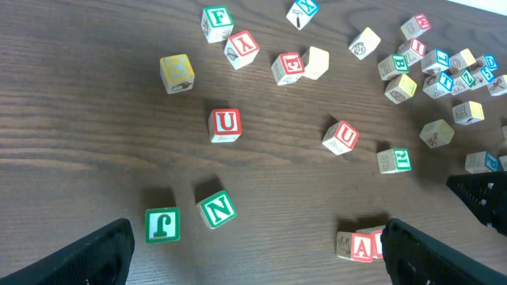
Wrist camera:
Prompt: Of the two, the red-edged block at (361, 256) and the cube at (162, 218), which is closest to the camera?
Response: the cube

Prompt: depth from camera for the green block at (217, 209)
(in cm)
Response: 25.7 cm

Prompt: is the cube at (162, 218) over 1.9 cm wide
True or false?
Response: true

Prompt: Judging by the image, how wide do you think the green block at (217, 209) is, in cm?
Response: 3.2 cm

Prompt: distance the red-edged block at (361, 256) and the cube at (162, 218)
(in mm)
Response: 225 mm

